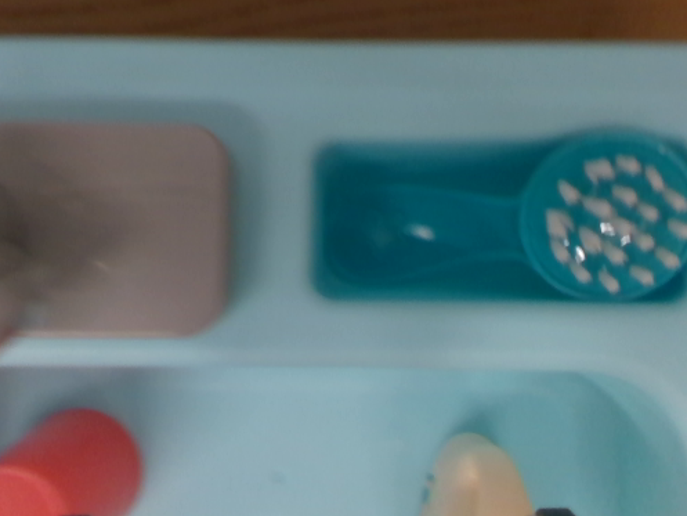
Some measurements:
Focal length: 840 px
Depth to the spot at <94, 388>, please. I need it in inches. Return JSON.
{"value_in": 10.3}
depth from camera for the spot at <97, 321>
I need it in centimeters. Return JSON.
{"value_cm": 18.6}
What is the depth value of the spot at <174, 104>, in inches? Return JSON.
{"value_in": 7.9}
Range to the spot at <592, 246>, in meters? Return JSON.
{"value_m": 0.194}
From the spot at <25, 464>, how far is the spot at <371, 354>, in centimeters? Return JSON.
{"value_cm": 9.2}
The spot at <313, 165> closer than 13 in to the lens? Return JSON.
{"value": true}
